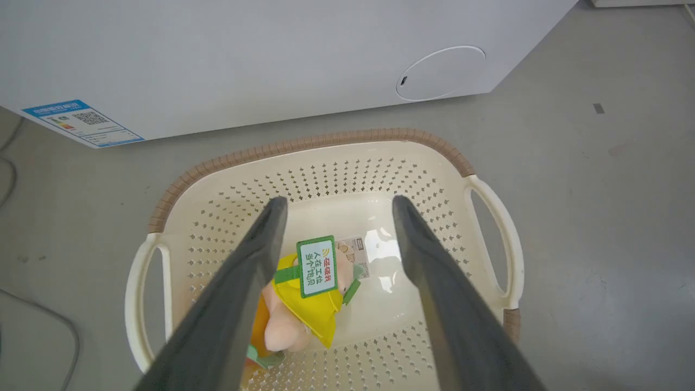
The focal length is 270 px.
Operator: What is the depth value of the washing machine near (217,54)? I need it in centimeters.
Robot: The washing machine near (217,54) sits about 25.1 cm away.
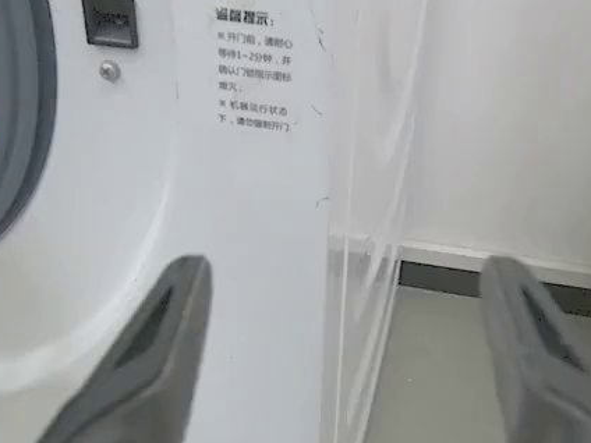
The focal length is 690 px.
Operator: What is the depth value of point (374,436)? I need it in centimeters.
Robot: Point (374,436) sits about 71.0 cm away.
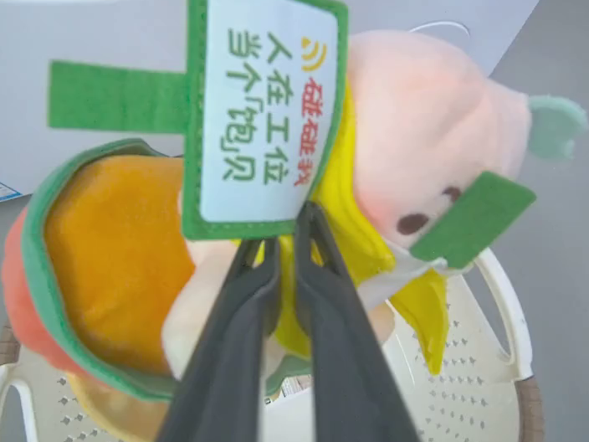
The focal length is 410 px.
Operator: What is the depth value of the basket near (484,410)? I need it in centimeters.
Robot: The basket near (484,410) sits about 26.6 cm away.
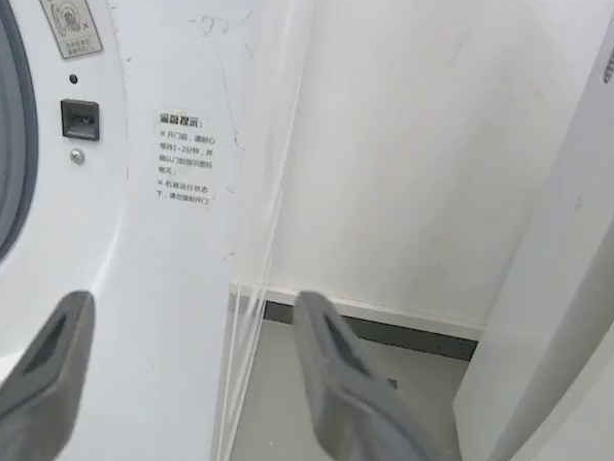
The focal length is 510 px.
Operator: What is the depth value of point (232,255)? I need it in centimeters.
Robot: Point (232,255) sits about 28.5 cm away.
